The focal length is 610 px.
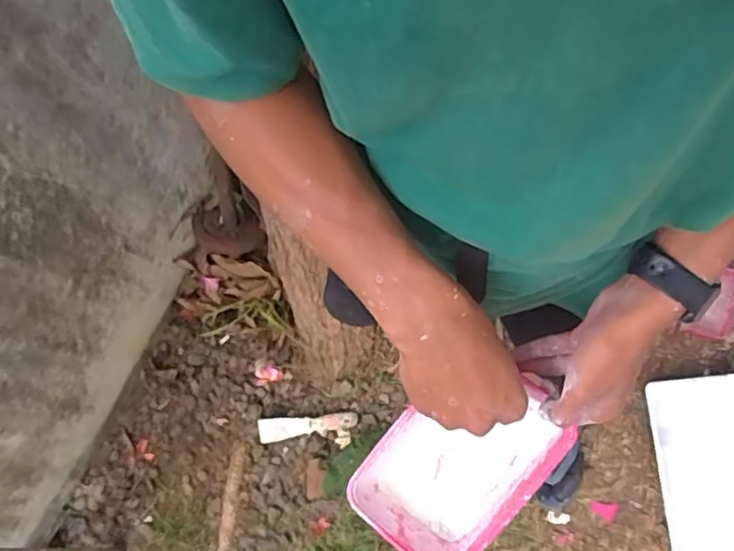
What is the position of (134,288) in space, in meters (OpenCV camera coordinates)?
(-0.445, 0.032, 1.265)

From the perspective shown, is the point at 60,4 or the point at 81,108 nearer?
the point at 60,4

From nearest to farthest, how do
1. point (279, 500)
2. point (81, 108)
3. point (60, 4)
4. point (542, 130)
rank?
1. point (542, 130)
2. point (60, 4)
3. point (81, 108)
4. point (279, 500)

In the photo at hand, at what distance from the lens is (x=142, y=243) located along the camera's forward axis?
1231 millimetres

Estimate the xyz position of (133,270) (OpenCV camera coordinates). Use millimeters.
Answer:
(-438, -4, 1242)

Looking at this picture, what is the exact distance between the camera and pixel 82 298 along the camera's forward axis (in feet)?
3.741

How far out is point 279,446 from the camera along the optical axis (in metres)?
1.293

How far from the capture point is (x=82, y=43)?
931 millimetres

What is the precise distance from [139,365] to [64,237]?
16.89 inches

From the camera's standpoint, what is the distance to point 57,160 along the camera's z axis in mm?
956

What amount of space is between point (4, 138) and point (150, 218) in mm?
372

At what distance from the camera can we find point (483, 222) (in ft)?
1.263

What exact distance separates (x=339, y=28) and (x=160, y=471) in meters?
1.246

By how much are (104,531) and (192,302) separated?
50.9cm

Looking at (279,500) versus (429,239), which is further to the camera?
(279,500)

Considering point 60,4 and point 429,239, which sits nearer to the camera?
point 429,239

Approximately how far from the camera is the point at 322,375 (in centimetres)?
130.2

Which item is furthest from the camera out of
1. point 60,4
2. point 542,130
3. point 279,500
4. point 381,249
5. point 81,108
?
point 279,500

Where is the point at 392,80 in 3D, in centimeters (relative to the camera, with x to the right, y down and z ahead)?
(1.5, -9.4, 30.9)

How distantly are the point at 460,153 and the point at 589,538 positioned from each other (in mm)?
1094

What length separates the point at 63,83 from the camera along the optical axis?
0.924 meters

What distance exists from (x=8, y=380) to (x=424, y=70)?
993 mm

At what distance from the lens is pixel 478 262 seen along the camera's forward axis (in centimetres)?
44.0
